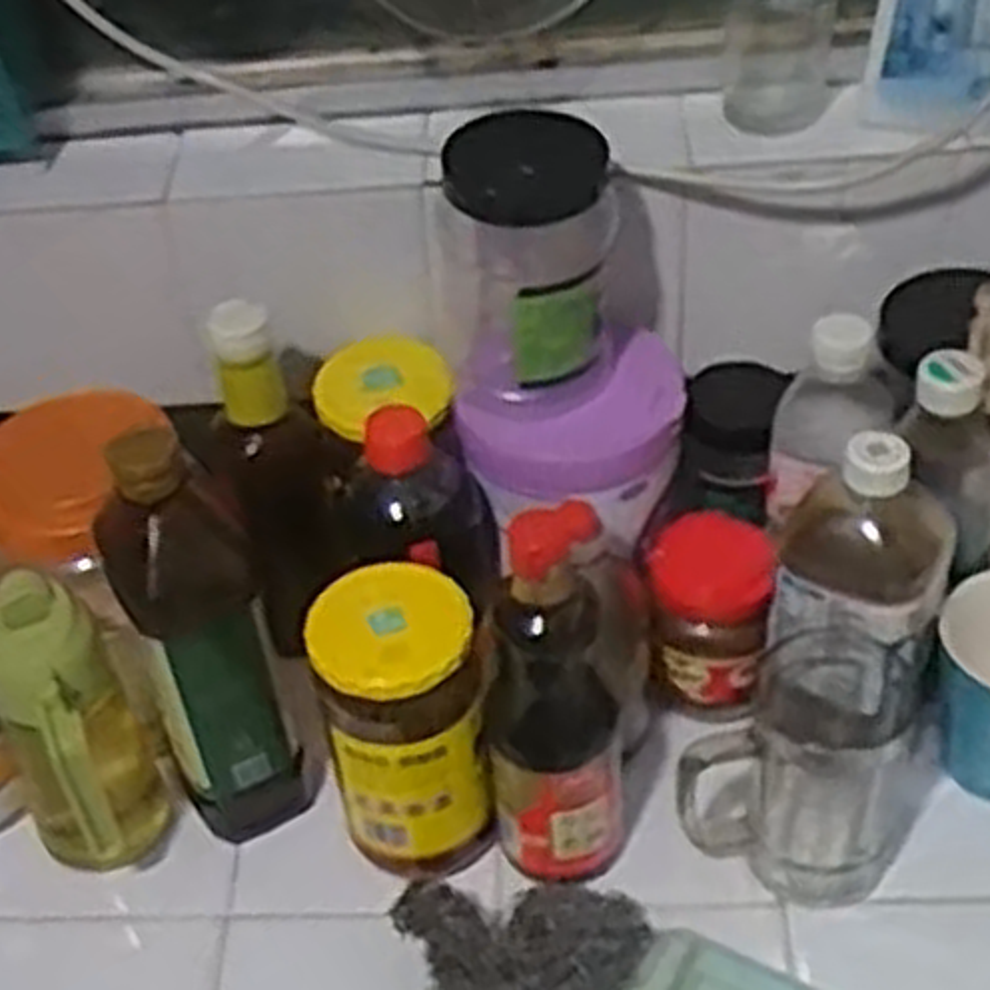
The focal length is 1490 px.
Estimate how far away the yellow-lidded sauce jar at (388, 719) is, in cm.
78.7
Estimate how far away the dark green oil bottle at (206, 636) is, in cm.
80.8
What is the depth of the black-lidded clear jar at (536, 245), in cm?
80.4
